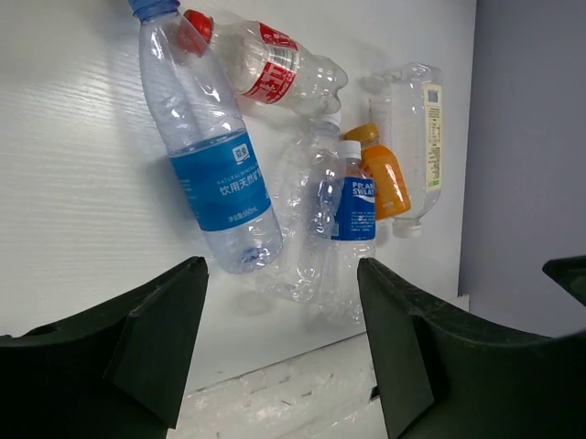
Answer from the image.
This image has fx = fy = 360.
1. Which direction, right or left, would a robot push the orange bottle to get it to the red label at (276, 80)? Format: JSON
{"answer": "left"}
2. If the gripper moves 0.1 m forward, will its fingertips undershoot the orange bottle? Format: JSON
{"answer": true}
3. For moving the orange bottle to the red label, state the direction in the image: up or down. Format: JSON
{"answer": "up"}
